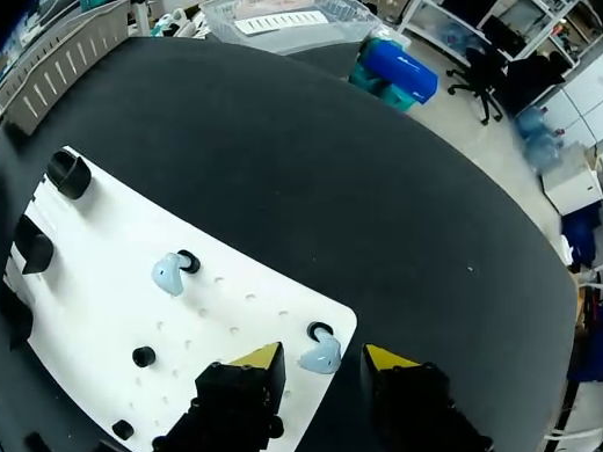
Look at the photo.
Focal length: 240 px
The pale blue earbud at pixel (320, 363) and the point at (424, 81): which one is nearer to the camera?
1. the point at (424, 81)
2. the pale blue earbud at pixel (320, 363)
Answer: 2. the pale blue earbud at pixel (320, 363)
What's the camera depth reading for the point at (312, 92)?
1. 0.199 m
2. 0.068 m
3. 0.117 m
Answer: 1. 0.199 m
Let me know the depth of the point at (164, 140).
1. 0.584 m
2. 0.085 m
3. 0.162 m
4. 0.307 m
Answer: 3. 0.162 m
